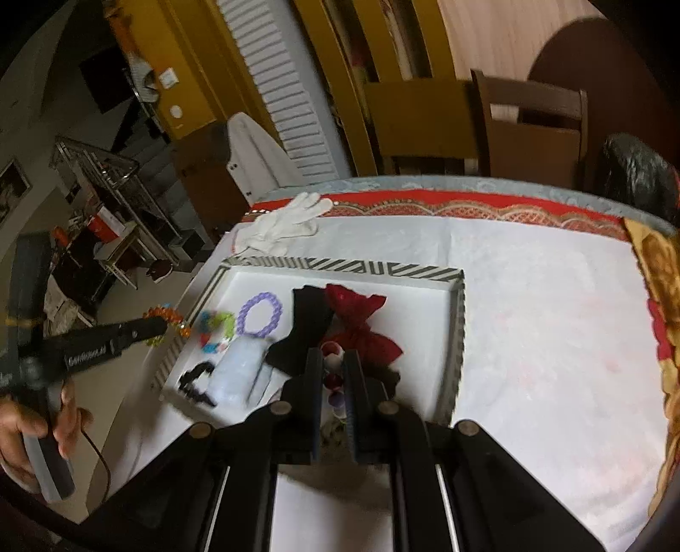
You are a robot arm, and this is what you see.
[request] Given 400 millimetres, is the surface at 551,317 nearer the camera than that?
A. No B. Yes
[reply] B. Yes
[request] How far are the surface at 393,102 and the surface at 412,225 from each other?
A. 286 millimetres B. 579 millimetres
[reply] B. 579 millimetres
[request] Next: the surface at 319,200 or the surface at 393,102, which is closer to the camera?
A. the surface at 393,102 B. the surface at 319,200
[reply] B. the surface at 319,200
